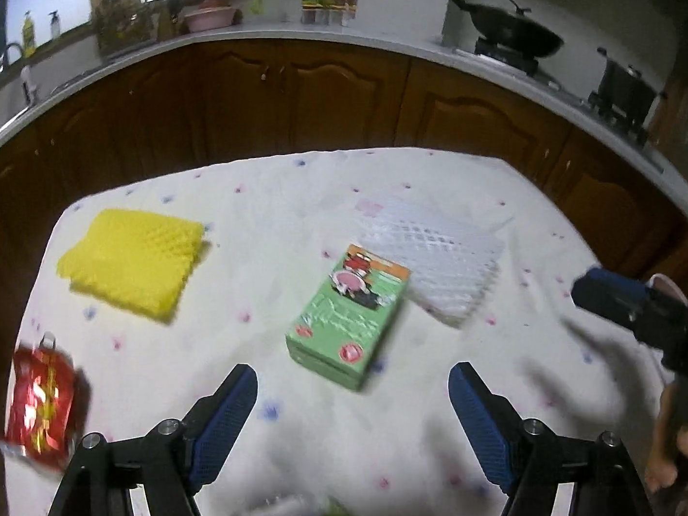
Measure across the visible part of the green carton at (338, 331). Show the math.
Physical size ~ 8.7 cm
Opposite edges: (318, 373), (375, 256)
Apparent size = sqrt((375 - 318)**2 + (373 - 256)**2) = 130 px
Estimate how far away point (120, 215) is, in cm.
22.0
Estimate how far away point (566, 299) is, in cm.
24.6
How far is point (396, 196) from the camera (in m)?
0.30
